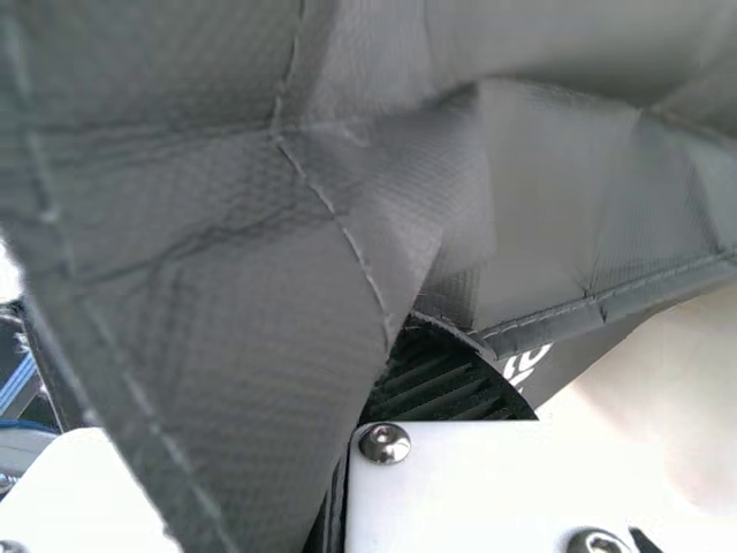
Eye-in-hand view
The depth at point (629, 417) is 12.7 in.
